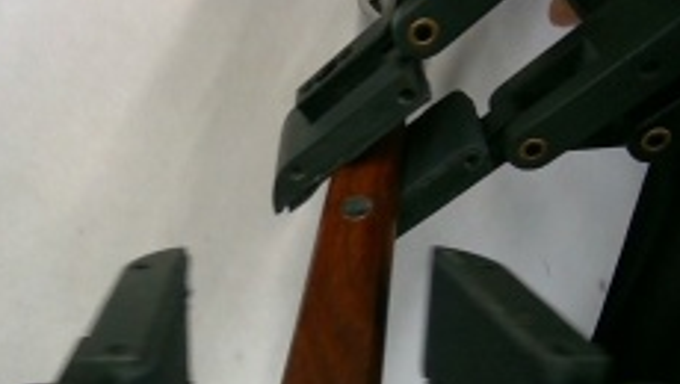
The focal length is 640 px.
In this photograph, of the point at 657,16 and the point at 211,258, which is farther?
the point at 211,258

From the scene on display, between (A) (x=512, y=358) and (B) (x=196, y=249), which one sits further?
(B) (x=196, y=249)

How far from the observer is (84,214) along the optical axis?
0.571ft

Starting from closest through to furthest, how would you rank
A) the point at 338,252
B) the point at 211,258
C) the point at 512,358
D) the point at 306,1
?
the point at 512,358 → the point at 338,252 → the point at 211,258 → the point at 306,1

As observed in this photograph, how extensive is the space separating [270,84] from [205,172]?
0.035 m

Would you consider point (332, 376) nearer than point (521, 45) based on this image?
Yes

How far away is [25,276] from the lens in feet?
0.543

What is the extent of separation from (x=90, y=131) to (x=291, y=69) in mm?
63

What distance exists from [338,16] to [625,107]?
10.5 centimetres

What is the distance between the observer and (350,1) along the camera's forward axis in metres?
0.212

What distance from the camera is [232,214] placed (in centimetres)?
18.2

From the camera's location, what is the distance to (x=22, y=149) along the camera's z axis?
0.177 meters

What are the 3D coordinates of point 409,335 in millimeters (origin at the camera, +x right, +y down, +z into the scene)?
(19, 40, 180)

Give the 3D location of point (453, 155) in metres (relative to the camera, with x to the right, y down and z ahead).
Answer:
(0.022, -0.007, 0.133)

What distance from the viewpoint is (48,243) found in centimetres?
17.0

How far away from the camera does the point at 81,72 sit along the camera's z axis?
0.188 m

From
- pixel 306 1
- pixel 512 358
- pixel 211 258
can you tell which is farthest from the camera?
pixel 306 1

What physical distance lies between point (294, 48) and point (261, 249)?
0.212 ft

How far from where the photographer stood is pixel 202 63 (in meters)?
0.196

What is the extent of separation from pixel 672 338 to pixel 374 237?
12.7 centimetres

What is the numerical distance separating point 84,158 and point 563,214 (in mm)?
142

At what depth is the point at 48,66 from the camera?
18.6 cm

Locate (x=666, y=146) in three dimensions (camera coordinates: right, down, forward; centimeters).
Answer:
(6.2, -0.8, 13.3)
